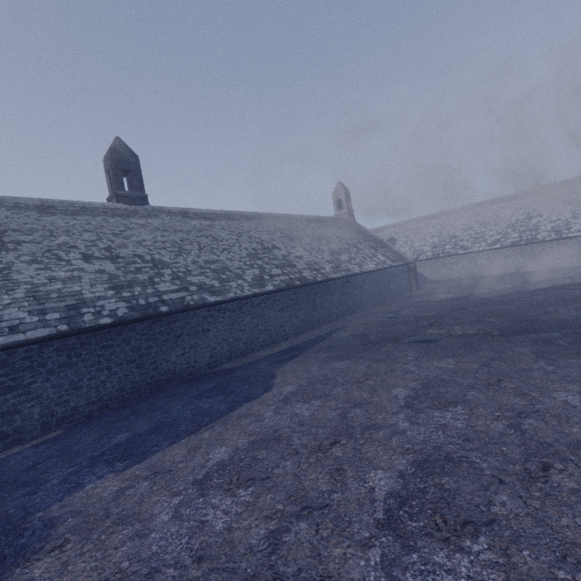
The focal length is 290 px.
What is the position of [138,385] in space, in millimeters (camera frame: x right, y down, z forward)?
(-5508, 3437, 10523)

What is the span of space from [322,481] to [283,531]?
3.46 ft

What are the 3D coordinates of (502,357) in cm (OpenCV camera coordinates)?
(643, 202, 881)

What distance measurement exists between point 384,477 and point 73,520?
207 inches

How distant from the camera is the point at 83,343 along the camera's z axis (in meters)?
9.45

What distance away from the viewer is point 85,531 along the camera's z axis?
4.60 meters

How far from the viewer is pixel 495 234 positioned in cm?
3316

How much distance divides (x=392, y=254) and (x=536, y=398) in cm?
2414

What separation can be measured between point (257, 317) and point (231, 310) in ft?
5.13

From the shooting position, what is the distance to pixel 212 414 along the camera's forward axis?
8.14 metres

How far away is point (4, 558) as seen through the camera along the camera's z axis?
4.33 metres

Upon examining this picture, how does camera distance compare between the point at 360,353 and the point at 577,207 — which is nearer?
the point at 360,353

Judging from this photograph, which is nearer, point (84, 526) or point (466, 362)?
point (84, 526)

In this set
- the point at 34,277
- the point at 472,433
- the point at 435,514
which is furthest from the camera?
the point at 34,277

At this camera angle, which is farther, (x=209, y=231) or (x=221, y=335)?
(x=209, y=231)

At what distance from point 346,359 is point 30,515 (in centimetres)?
910

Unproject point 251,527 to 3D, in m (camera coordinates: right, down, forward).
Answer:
(-0.57, 3.40, 4.16)

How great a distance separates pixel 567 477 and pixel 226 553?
192 inches

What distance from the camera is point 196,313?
40.6ft

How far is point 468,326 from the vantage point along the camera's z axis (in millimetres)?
12859

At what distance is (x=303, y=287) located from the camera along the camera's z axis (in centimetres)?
1755

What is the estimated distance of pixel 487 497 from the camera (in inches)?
159

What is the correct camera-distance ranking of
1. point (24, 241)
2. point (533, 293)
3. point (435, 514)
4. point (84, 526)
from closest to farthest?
point (435, 514), point (84, 526), point (24, 241), point (533, 293)
